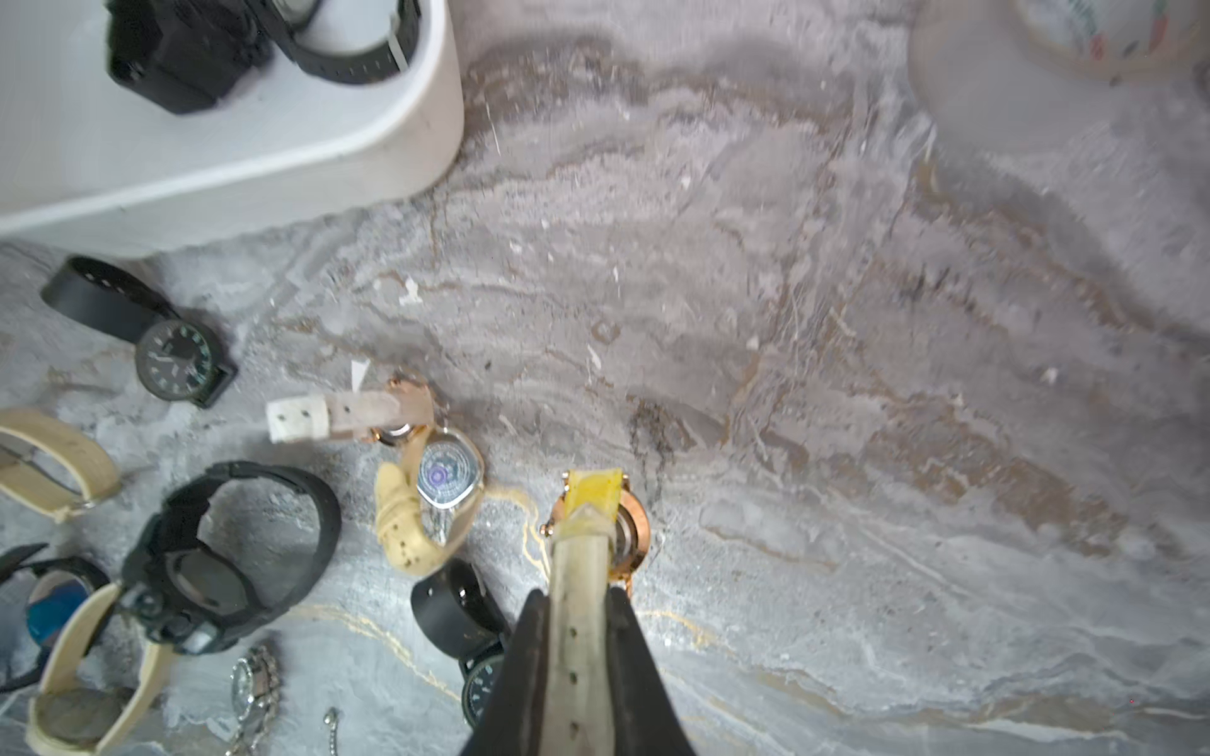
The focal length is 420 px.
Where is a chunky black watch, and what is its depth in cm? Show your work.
Location: (191, 596)
Edges: (184, 485), (273, 619)
Size in pixels = √((273 − 184)² + (619 − 485)²) = 161 px
Real size ≈ 7.5 cm
Distance from the camera = focal length × real size / size in pixels = 420 × 7.5 / 161 = 19.6 cm
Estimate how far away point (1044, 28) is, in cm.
18.5
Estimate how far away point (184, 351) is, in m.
0.230
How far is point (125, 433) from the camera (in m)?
0.238
